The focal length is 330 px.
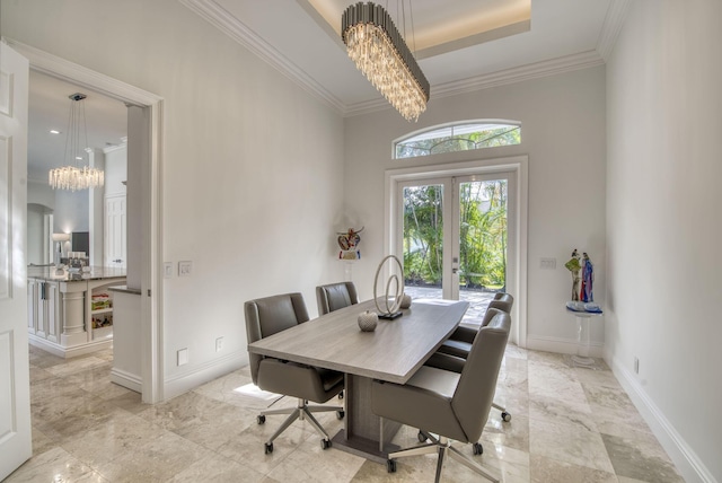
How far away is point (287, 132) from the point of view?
385 centimetres

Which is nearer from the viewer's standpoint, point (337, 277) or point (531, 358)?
point (531, 358)

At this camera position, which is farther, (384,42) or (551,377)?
(551,377)

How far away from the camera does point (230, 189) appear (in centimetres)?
313

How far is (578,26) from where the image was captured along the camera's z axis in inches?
122

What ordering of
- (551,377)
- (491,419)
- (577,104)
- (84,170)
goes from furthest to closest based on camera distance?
(84,170) → (577,104) → (551,377) → (491,419)

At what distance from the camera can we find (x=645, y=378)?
2.39 m

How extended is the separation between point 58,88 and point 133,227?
8.83ft

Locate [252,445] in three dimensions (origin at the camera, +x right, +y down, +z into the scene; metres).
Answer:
(-0.67, 1.25, 2.04)

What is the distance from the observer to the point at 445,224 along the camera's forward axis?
4.40m

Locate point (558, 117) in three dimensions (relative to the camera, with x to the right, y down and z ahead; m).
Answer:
(2.22, -1.38, 3.70)

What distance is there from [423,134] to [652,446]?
3822 mm

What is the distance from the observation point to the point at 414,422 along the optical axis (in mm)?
1551

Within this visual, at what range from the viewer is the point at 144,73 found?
2.42 metres

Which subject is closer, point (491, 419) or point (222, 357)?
point (491, 419)

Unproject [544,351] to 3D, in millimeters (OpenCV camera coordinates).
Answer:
(2074, 1244, 3736)

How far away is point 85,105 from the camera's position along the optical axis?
14.9 feet

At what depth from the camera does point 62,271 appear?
4.33 metres

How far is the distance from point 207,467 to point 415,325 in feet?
4.76

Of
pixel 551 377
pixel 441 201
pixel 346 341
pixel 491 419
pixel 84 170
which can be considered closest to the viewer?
pixel 346 341

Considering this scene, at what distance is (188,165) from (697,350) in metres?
3.54

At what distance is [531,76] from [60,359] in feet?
20.0

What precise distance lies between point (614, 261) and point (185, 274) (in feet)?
13.0
